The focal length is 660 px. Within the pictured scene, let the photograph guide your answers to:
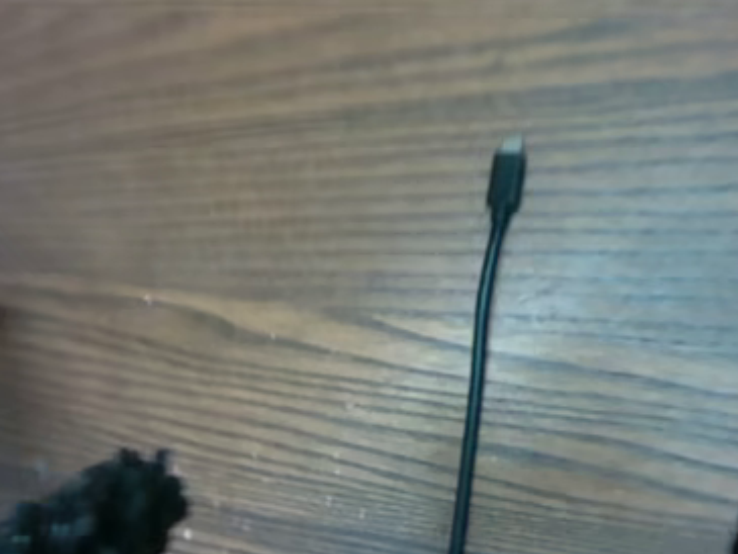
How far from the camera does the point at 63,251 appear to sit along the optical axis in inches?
11.23

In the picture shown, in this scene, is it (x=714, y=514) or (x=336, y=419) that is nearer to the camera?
(x=714, y=514)

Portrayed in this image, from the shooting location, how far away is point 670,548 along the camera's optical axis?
196mm

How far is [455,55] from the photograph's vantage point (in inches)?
9.74

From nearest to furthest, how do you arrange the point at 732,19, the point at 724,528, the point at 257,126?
the point at 724,528 → the point at 732,19 → the point at 257,126

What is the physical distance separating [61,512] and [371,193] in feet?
0.599

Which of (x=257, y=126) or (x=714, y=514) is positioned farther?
(x=257, y=126)

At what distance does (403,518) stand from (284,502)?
0.043 m

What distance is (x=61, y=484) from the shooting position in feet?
0.872

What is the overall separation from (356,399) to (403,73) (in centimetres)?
12.4

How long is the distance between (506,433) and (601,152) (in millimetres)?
103

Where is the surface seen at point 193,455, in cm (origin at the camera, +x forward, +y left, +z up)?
(25.1, 6.2, -6.4)

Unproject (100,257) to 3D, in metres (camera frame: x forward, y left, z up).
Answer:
(0.279, 0.105, 0.008)

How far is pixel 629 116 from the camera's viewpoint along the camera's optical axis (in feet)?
0.729

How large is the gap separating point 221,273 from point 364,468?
91 millimetres

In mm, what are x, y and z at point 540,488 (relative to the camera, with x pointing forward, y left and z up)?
(211, -56, -69)

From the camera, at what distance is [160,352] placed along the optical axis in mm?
263

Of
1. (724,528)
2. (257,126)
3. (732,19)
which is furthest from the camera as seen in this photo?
(257,126)

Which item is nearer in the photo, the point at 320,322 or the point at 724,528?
the point at 724,528

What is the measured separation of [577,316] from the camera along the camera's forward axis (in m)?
0.216

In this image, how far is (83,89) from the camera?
0.977 feet

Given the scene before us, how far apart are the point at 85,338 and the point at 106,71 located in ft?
0.375

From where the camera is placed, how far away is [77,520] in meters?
0.078
